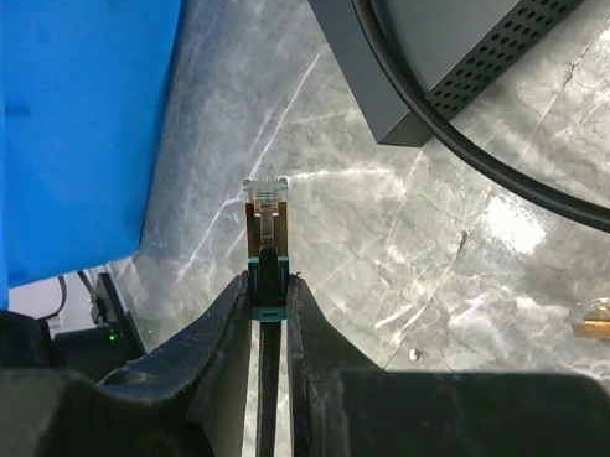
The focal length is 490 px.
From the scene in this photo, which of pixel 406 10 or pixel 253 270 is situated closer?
pixel 253 270

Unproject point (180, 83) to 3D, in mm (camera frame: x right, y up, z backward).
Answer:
(-100, 116, -385)

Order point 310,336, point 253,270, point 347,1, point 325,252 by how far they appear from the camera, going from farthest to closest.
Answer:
point 325,252 → point 347,1 → point 253,270 → point 310,336

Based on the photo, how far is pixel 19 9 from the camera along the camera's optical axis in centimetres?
28.0

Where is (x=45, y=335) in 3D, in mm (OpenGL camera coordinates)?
(-254, -104, -465)

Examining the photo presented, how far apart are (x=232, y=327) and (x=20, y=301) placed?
2.664ft

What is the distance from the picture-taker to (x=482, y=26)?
14.9 cm

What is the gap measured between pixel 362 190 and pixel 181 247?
0.213 meters

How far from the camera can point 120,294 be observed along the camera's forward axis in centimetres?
53.5

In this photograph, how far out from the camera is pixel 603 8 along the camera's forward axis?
145 mm

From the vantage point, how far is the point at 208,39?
344 mm

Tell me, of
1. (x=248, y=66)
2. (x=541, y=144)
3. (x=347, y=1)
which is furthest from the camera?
(x=248, y=66)

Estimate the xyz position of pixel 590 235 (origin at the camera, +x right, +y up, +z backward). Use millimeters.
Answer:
(87, -2, -150)

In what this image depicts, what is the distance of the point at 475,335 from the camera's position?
0.183 metres

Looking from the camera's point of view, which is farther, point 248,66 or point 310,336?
point 248,66

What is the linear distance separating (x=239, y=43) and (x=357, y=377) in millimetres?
308

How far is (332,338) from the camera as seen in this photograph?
0.310ft

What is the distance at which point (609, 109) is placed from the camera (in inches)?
5.70

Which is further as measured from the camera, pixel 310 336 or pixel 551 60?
pixel 551 60

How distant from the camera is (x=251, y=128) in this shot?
0.994 ft

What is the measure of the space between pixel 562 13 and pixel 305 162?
0.456ft

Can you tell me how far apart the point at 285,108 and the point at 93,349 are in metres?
0.342

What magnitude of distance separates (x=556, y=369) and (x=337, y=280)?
0.354ft
